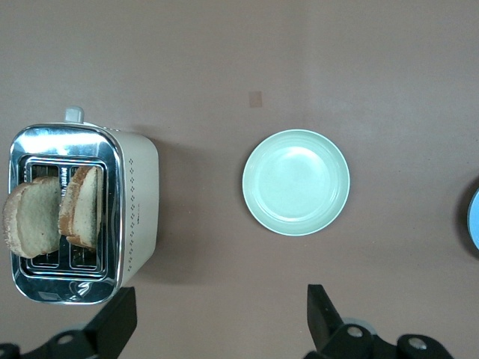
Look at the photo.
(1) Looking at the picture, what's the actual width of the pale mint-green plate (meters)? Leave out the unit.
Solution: 0.200
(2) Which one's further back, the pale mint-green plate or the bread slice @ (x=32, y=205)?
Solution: pale mint-green plate
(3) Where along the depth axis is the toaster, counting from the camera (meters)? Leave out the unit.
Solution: 0.395
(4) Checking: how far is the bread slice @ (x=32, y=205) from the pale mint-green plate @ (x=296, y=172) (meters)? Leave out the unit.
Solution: 0.416
